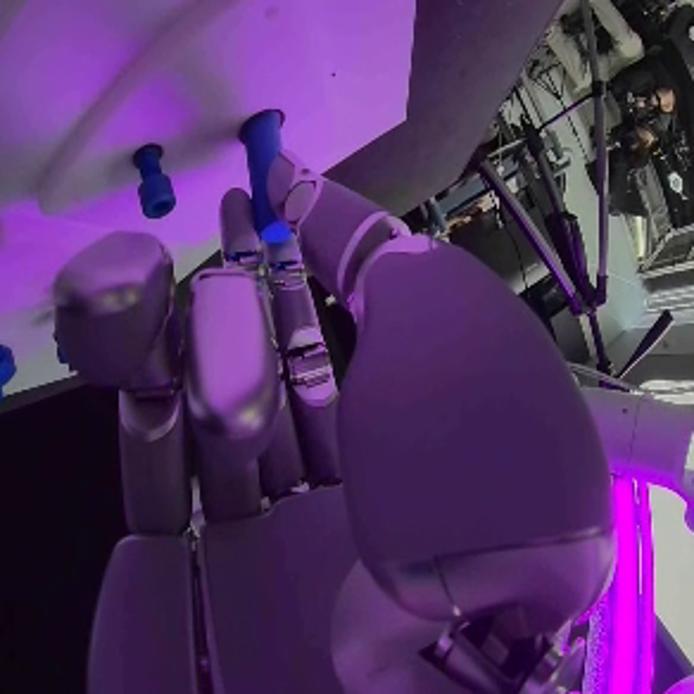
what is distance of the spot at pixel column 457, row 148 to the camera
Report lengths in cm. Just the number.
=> 36.8
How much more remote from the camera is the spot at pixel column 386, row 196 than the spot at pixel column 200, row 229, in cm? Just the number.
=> 21.3
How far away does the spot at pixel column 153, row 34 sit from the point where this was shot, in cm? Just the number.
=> 6.3
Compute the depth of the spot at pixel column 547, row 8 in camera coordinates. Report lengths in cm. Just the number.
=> 14.1
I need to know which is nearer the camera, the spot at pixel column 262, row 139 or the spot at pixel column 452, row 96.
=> spot at pixel column 262, row 139
